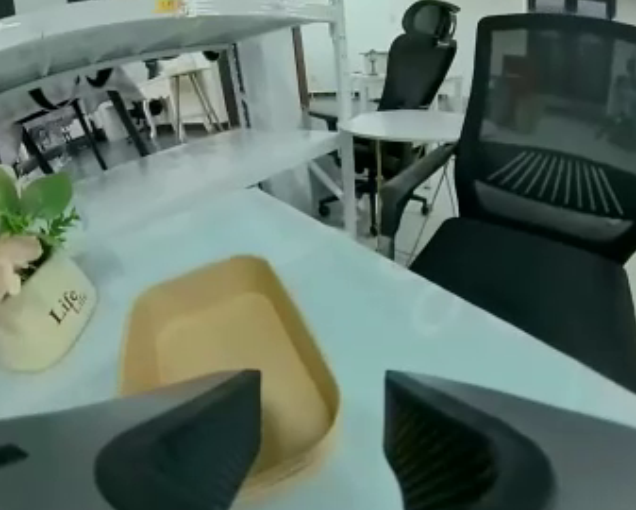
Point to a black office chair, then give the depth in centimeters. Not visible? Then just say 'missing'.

(x=576, y=161), 47 cm

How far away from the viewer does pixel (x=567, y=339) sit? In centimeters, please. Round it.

37 cm

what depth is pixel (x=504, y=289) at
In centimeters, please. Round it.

49 cm

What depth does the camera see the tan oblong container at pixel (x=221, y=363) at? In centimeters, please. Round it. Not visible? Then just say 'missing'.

20 cm

